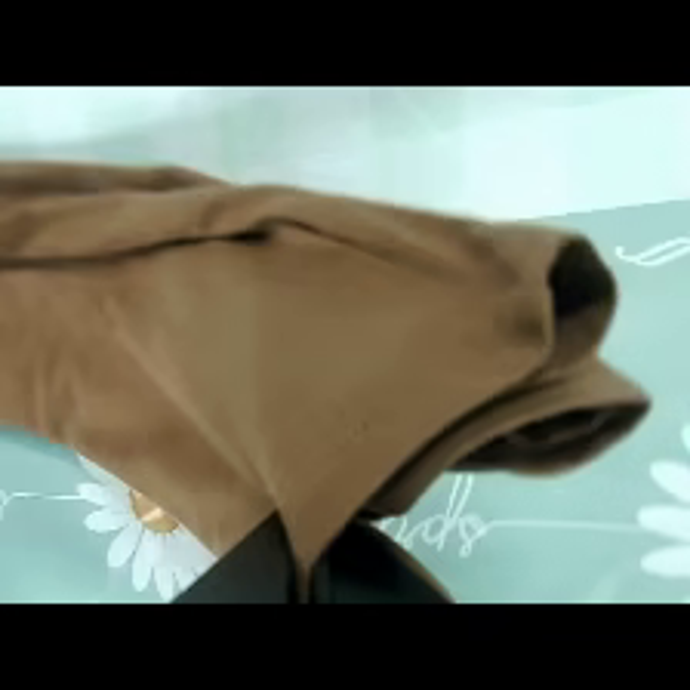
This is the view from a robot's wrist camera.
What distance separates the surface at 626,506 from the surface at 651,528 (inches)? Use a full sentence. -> The surface at 651,528 lies at a distance from the surface at 626,506 of about 0.5 in.
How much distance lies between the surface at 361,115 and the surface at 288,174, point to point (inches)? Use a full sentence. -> Going straight from the surface at 361,115 to the surface at 288,174 covers 1.8 in.
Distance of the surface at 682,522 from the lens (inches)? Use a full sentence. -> Relative to the camera, the surface at 682,522 sits at a depth of 11.7 in.
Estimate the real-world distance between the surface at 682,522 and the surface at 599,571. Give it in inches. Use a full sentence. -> A string stretched from the surface at 682,522 to the surface at 599,571 would measure 1.7 in.
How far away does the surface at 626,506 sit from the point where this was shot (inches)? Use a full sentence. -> The image puts the surface at 626,506 at a depth of 12.0 in.
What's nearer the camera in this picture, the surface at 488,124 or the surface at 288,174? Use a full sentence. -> Between the surface at 488,124 and the surface at 288,174, the lens is nearest to the surface at 488,124.
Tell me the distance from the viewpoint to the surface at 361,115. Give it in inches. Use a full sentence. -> In camera coordinates, the surface at 361,115 has a depth of 12.4 in.
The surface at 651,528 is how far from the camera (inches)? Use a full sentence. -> In camera coordinates, the surface at 651,528 has a depth of 11.9 in.
